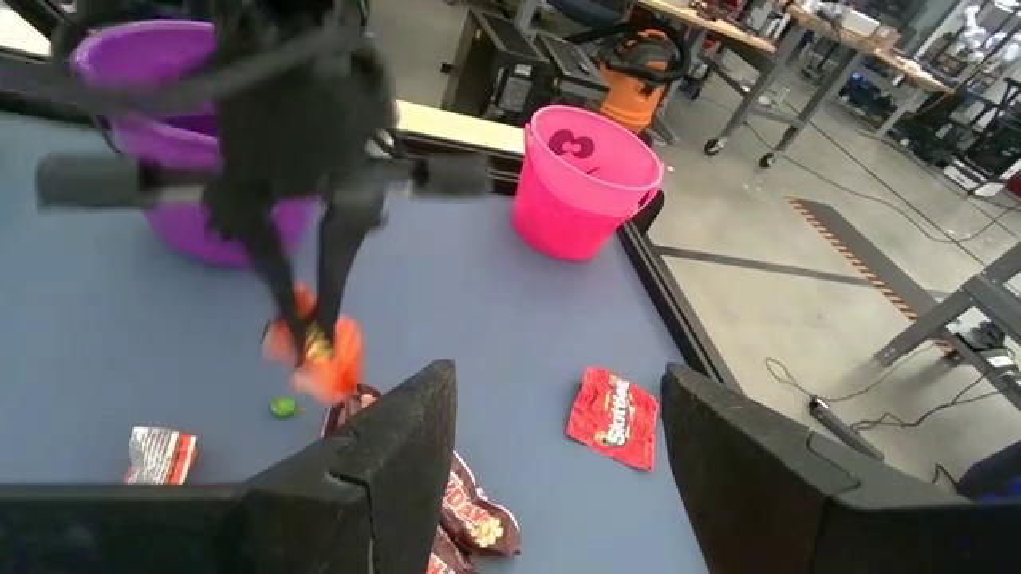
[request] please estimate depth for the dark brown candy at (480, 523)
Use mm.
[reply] roughly 309mm
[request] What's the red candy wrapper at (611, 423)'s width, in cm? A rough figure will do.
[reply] roughly 7cm
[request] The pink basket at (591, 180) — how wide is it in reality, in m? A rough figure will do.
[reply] roughly 0.12m
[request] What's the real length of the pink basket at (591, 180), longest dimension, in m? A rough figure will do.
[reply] roughly 0.17m
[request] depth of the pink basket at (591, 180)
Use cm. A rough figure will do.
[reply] roughly 48cm
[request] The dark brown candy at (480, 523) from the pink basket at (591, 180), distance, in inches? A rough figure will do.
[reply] roughly 12in
